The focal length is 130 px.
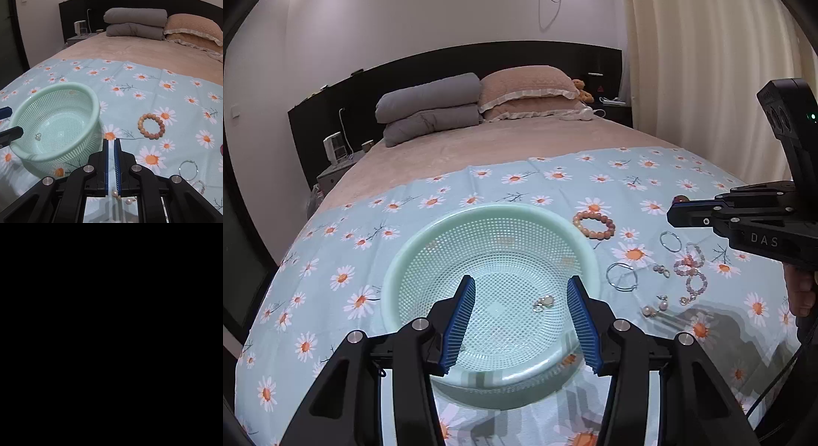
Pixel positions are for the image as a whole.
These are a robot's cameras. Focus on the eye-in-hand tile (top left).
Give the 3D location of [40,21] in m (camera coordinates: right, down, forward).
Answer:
(-1.028, -1.332, 1.384)

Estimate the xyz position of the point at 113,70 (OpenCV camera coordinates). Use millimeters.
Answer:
(8, -165, 517)

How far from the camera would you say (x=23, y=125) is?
10.32 inches

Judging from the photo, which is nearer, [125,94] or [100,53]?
[125,94]

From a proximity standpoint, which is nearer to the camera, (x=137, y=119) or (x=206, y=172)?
(x=206, y=172)

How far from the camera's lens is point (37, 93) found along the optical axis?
0.293 m

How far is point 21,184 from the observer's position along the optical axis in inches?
7.39

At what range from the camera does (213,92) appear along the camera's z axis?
1.300 ft

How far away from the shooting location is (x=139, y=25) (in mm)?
1051

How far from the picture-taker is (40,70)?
613mm

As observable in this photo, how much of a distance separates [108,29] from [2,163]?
140.2 cm

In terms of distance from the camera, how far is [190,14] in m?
0.985

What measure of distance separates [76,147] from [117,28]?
1.305m

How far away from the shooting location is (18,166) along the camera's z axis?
21.7 cm

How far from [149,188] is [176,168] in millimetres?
203

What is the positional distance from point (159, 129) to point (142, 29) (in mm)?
1143

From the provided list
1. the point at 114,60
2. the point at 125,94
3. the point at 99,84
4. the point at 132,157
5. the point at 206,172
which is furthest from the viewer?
the point at 114,60

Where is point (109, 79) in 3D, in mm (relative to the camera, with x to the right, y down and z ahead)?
(-8, -114, 460)

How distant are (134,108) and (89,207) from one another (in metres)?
0.256

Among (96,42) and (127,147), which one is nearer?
(127,147)

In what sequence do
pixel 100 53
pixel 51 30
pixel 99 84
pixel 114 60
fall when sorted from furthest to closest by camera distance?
pixel 51 30, pixel 100 53, pixel 114 60, pixel 99 84

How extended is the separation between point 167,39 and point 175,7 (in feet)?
1.785

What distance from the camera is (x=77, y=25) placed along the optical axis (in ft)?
4.536
